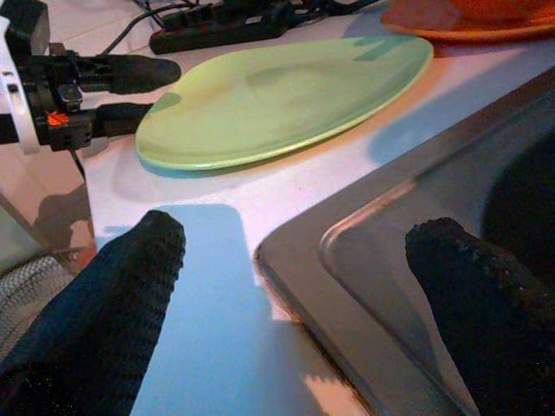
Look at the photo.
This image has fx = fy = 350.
Figure out the depth difference between the point at (55, 96) and the closer point at (354, 332) I'd say 12.1cm.
Figure out the depth difference between the point at (183, 125) and the closer point at (201, 219) I'd say 8.6cm.
Depth estimate for the point at (395, 158), please. About 18.1cm.
Is the point at (356, 141) nearer than 10cm to the camera or not? no
In three-dimensional space, how far apart are the point at (511, 99) and the point at (201, 219)? Straight line: 18.6cm.
What's the depth of the point at (511, 99) in this frame? Looks like 19.1cm.
Please determine how far apart the point at (395, 158) and the point at (354, 332) are. It comes to 10.2cm.
